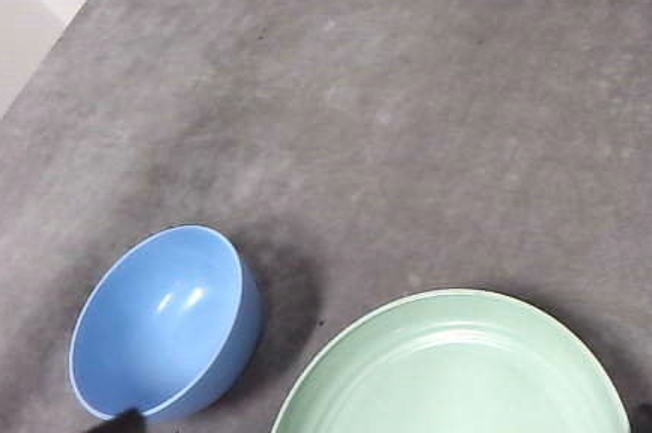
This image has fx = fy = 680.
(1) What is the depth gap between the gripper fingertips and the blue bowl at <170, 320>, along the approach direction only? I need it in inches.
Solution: 13.6 in
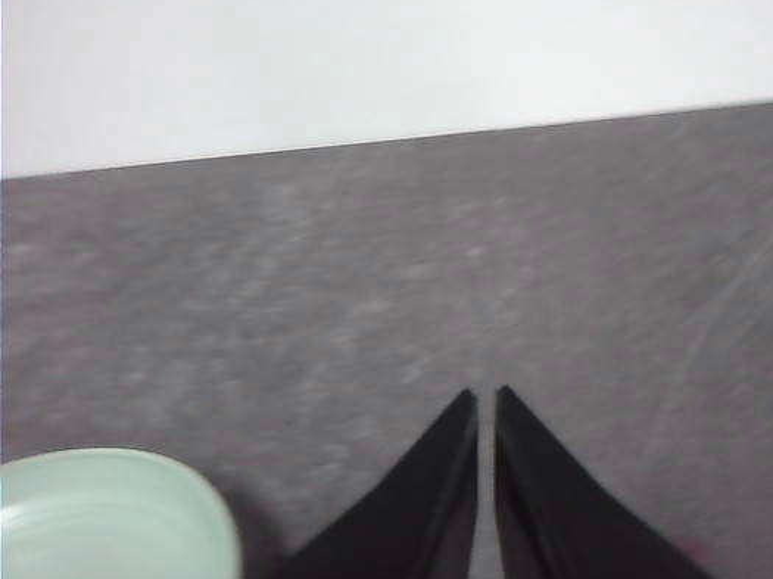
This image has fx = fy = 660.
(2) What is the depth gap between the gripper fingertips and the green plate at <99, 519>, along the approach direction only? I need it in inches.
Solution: 4.8 in
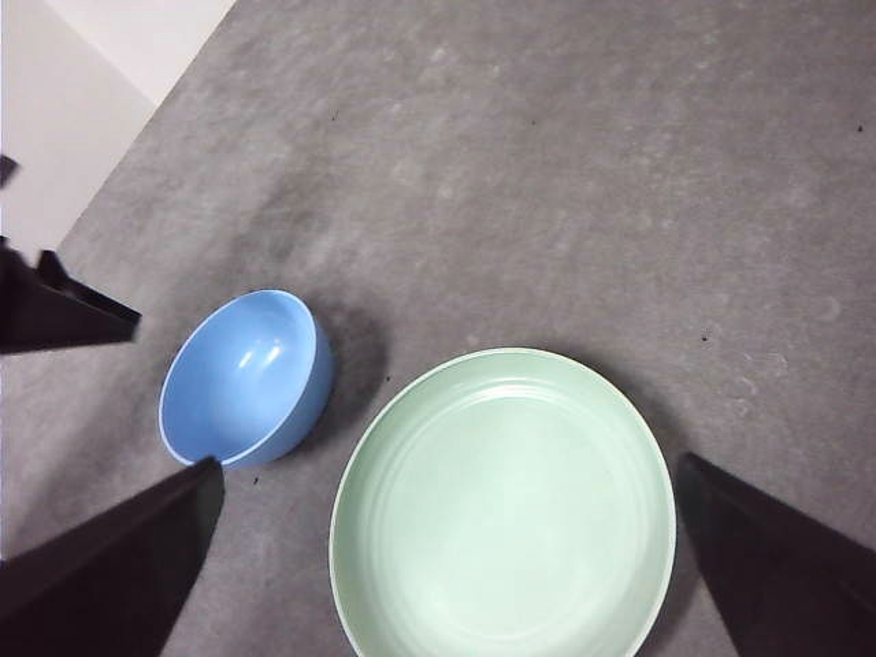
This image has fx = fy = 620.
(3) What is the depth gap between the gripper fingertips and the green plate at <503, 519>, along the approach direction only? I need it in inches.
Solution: 7.4 in
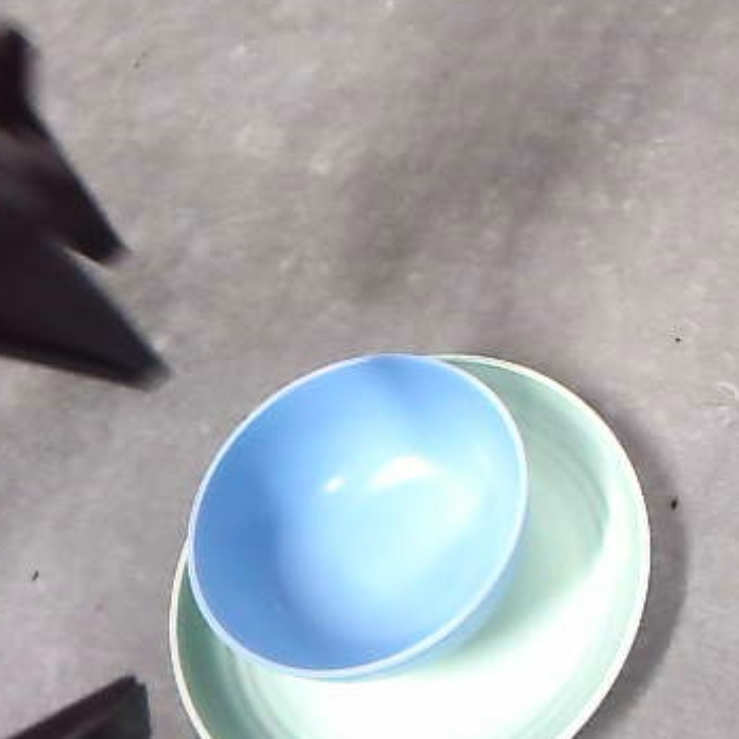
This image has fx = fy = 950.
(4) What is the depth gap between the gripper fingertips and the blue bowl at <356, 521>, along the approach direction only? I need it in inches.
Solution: 11.1 in
